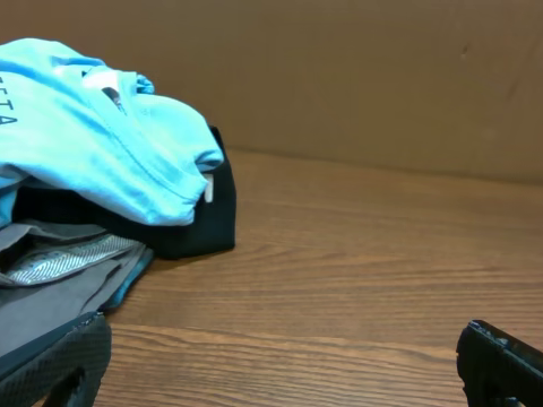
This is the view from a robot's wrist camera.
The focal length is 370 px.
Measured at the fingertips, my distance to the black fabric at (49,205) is 26.6cm.
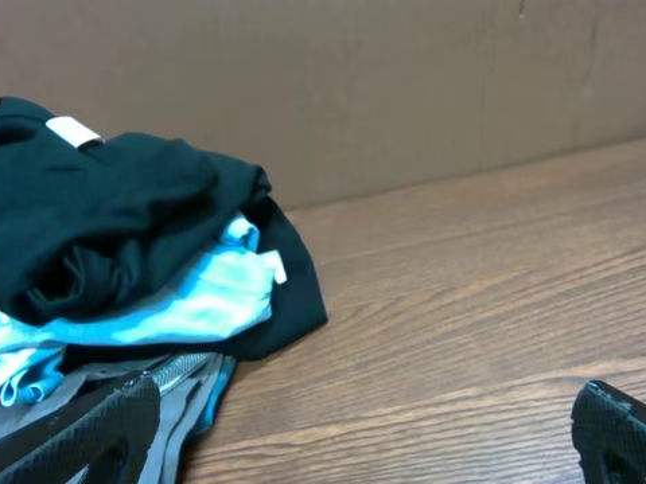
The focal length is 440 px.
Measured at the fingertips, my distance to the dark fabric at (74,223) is 23.3cm.
